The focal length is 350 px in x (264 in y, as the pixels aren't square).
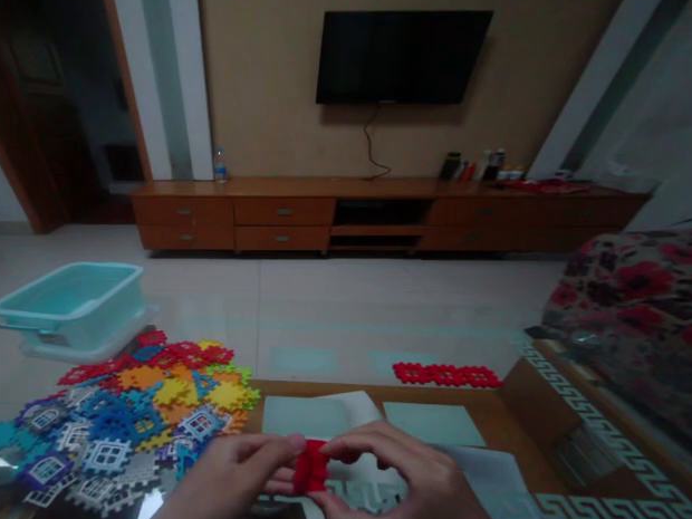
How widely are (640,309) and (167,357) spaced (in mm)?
1213

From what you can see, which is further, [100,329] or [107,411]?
[100,329]

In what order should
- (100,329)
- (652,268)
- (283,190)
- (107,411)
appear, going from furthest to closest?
(283,190), (652,268), (100,329), (107,411)

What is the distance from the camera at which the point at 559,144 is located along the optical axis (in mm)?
2245

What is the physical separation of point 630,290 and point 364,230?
111.0 centimetres

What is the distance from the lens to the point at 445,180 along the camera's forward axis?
2.385m

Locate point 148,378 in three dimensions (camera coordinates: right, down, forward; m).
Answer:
(-0.306, 0.245, 0.461)

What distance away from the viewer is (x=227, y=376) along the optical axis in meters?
0.499

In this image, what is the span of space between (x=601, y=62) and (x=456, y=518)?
249.9cm

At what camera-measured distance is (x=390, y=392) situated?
0.819 metres

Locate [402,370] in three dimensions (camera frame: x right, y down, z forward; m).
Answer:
(0.093, 0.251, 0.601)

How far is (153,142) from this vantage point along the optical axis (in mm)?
1803

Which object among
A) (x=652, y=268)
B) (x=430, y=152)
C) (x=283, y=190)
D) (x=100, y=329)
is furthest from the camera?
(x=430, y=152)

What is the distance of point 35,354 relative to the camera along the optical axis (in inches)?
19.95

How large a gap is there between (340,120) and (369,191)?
0.488 meters

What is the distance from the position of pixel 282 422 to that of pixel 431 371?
0.933 feet

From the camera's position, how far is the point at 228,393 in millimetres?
461

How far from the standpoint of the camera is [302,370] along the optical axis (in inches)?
44.42

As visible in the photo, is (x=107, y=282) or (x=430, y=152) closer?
(x=107, y=282)

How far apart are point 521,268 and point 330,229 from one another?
1088 mm

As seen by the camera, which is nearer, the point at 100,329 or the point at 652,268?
the point at 100,329

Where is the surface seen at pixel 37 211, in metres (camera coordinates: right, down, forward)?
(-2.117, -0.468, 2.048)

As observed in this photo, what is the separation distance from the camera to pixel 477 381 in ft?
1.975
